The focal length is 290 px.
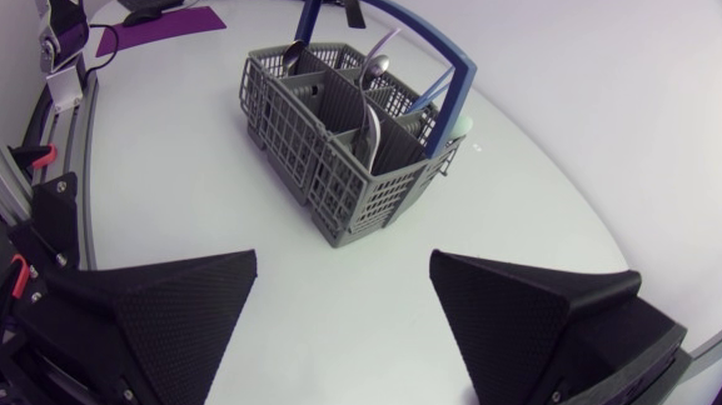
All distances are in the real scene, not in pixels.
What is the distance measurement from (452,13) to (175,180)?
0.83 m

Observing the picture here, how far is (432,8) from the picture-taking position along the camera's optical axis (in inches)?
28.19

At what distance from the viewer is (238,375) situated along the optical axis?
0.624ft

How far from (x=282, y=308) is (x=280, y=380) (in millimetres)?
69

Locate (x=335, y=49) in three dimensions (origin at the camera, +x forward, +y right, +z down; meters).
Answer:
(0.351, -0.033, -0.211)

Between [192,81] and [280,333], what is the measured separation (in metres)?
0.42

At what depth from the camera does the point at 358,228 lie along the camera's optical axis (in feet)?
0.91

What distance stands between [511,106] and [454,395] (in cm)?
70.9

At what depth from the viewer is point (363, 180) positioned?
0.21 metres

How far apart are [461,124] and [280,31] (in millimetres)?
572

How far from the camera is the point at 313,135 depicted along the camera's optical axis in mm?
239

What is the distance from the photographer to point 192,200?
0.27 metres

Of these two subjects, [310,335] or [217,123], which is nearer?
[310,335]

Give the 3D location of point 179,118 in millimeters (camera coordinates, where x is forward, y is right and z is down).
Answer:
(337, -261, -119)

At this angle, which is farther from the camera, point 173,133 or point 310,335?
point 173,133

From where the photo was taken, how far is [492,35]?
2.042ft

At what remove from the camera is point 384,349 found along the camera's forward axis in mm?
244

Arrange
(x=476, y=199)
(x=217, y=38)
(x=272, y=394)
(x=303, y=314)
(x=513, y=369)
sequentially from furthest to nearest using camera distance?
(x=217, y=38)
(x=476, y=199)
(x=303, y=314)
(x=272, y=394)
(x=513, y=369)

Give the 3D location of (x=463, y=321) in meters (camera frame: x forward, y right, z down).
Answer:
(0.078, 0.032, 0.037)

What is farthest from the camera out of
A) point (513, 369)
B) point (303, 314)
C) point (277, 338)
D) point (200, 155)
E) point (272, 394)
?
point (200, 155)

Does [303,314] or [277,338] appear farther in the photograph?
[303,314]

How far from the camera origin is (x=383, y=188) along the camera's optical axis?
23.3cm

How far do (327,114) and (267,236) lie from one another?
0.15 metres
